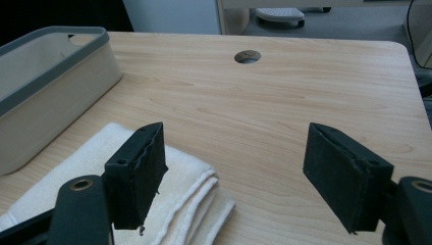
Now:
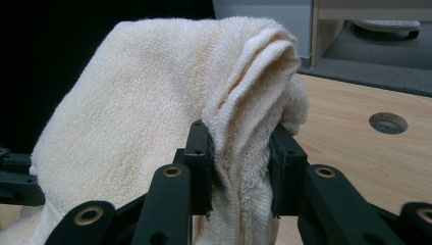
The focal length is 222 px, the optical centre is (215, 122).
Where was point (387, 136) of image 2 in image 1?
[246, 65]
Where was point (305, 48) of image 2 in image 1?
hidden
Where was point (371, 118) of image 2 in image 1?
[236, 56]
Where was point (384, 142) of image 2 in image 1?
[243, 69]
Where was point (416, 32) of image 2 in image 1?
[302, 21]
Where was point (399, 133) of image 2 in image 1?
[254, 61]
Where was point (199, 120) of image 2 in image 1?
moved
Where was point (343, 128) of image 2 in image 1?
[214, 65]
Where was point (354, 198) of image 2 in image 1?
on the gripper
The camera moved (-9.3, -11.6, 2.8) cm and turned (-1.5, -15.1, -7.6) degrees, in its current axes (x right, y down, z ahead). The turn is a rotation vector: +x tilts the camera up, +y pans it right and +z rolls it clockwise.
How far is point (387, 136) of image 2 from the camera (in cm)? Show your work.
In image 1: (246, 65)
Lens distortion: small
Corrected for the turn = (246, 65) rotated by (1.5, 15.1, 7.6) degrees = (318, 63)
Shift in y = 63 − 136 = -73 px
Pixels from centre = 63 − 122 = -59 px
Depth = (focal length × move down − pixels from centre × move ahead) ÷ shift = (222 × (-11.6) − (-59) × 2.8) ÷ (-73) = (-2575.2 − (-165.2)) ÷ (-73) = -2410 ÷ (-73) = 33.0 cm
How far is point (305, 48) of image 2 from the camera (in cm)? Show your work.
In image 1: hidden, so can't triangulate
Depth by eye ≈ 141.9 cm
